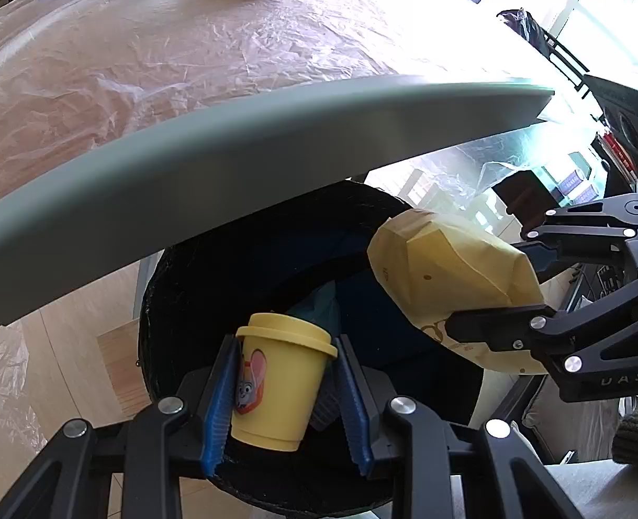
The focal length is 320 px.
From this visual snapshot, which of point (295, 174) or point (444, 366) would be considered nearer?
point (295, 174)

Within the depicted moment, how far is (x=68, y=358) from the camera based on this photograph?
2.167 feet

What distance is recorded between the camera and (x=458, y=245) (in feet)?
0.413

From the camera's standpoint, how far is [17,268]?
53mm

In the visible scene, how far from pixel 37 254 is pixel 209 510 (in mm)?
828

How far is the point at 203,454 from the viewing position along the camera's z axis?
0.061 m

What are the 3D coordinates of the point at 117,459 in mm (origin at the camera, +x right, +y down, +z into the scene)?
(-46, 48, 54)

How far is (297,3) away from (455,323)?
0.648ft

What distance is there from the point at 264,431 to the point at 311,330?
36 millimetres

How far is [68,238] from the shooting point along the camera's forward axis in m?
0.059

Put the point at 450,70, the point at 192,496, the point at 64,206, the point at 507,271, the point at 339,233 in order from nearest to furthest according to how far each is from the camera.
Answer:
the point at 64,206, the point at 507,271, the point at 450,70, the point at 339,233, the point at 192,496

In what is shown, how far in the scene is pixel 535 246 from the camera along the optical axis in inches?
5.76

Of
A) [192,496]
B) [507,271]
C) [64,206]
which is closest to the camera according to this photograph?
[64,206]

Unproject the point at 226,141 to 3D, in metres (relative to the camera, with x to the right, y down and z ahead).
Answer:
(-0.021, -0.027, 0.068)

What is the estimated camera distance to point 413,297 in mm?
148

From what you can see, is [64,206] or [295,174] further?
[295,174]

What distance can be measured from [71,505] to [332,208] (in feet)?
0.783

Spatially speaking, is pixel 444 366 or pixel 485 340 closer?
pixel 485 340

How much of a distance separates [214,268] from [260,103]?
163mm

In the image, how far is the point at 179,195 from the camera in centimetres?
7.3

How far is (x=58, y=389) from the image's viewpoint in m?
0.612

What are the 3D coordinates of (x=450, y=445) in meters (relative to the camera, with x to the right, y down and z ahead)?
(0.035, 0.046, 0.067)

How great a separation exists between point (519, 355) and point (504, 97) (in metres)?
0.121
